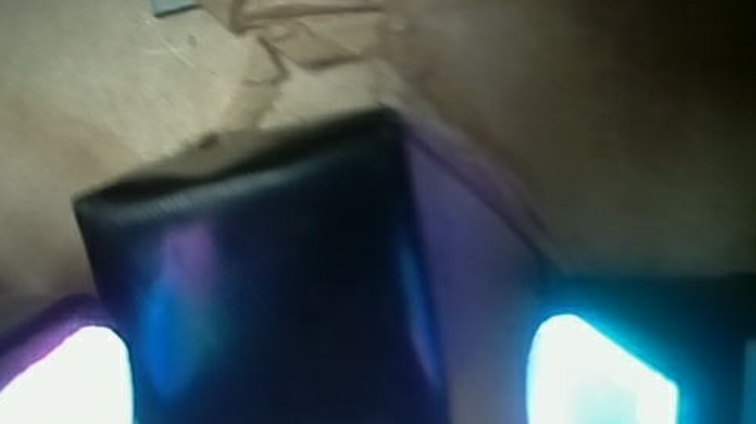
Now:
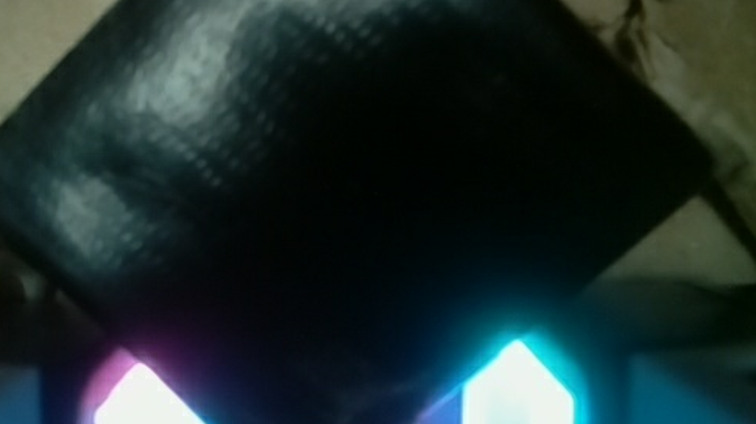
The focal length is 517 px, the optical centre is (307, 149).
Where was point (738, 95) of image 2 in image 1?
[473, 97]
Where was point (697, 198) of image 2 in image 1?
[449, 177]
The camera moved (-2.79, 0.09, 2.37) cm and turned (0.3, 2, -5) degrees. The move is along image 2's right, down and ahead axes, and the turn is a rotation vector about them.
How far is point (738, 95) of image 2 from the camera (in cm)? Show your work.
Same point in image 1: (473, 97)
Lens distortion: too large to triangulate
Estimated depth ≈ 5.8 cm
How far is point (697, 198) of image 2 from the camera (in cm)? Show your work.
Same point in image 1: (449, 177)
Lens distortion: too large to triangulate
Estimated depth ≈ 6.0 cm
